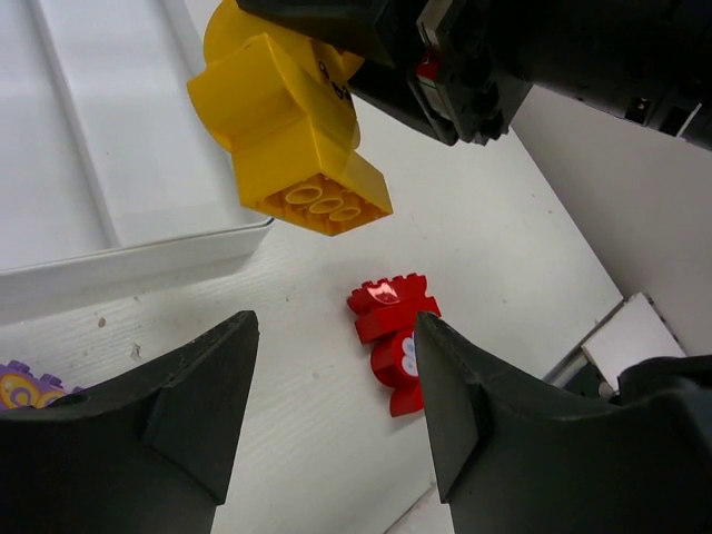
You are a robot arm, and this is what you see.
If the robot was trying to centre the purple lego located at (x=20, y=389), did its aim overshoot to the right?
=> yes
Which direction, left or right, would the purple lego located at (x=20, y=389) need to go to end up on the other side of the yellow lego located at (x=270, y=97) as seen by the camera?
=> right
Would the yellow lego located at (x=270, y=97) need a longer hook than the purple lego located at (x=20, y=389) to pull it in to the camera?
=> no
